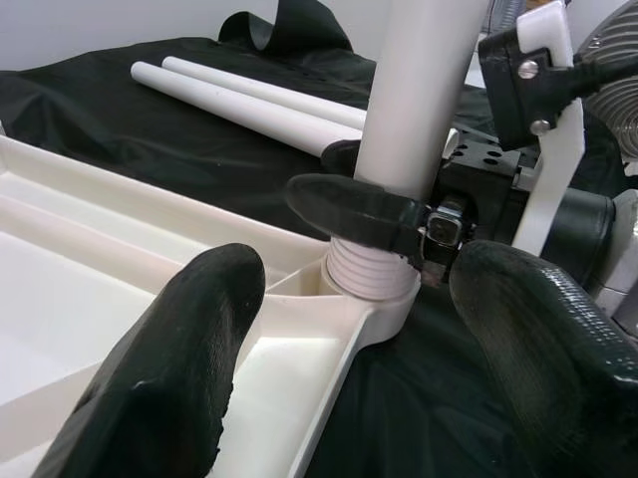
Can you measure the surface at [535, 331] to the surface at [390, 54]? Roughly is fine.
12 cm or so.
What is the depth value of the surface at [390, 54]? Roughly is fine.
It's 15 cm away.
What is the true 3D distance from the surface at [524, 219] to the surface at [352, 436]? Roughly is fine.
That's roughly 13 cm.
